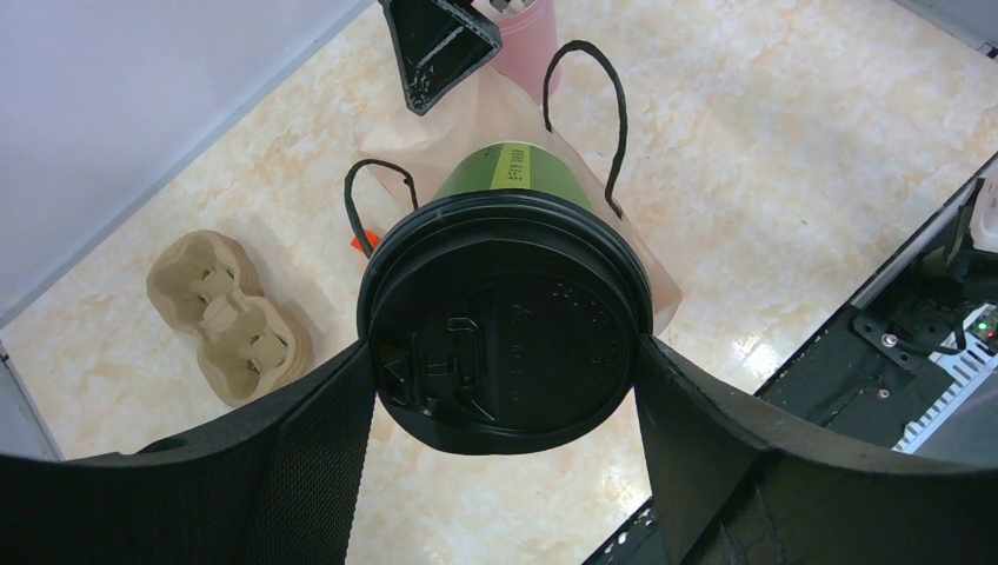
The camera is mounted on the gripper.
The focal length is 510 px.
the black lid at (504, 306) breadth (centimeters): 8
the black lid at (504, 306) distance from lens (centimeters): 13
